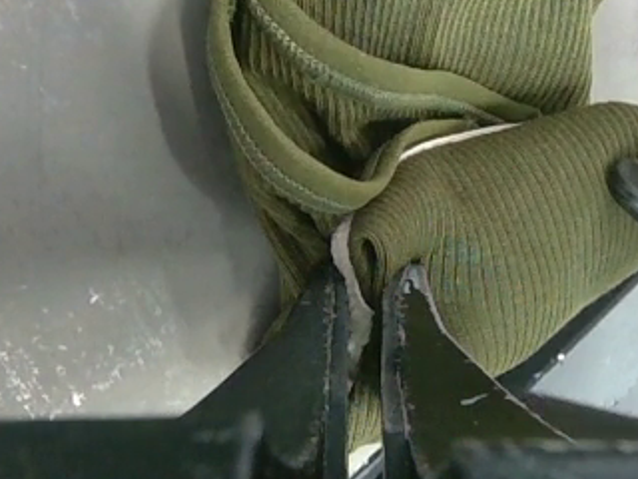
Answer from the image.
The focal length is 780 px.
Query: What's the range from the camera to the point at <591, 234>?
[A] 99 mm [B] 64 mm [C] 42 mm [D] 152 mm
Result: [D] 152 mm
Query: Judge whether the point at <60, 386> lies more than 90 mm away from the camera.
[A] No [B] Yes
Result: [B] Yes
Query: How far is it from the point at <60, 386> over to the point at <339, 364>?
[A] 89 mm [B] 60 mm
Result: [B] 60 mm
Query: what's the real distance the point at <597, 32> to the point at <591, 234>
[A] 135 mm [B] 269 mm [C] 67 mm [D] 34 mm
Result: [C] 67 mm
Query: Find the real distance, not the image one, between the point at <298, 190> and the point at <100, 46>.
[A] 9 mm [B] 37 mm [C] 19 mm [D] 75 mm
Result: [B] 37 mm
